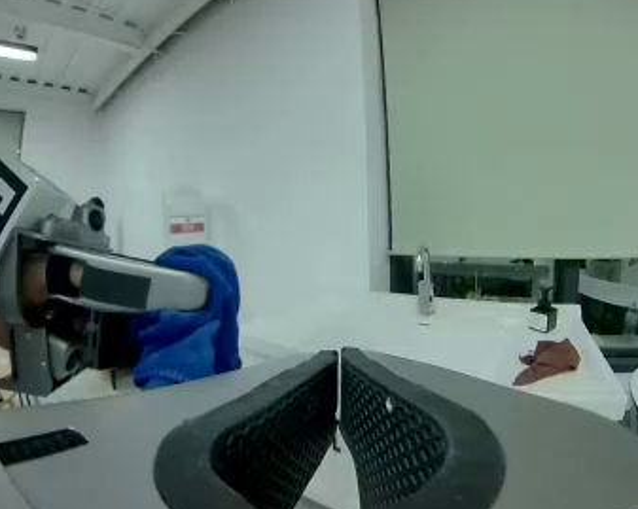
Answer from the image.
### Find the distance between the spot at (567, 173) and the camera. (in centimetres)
80.5

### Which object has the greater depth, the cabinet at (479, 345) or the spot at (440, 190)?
spot at (440, 190)

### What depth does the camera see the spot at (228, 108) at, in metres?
1.591

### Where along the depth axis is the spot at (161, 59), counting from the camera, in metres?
2.147

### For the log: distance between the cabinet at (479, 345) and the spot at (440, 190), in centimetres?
64.7

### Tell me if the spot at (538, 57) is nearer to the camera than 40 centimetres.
No

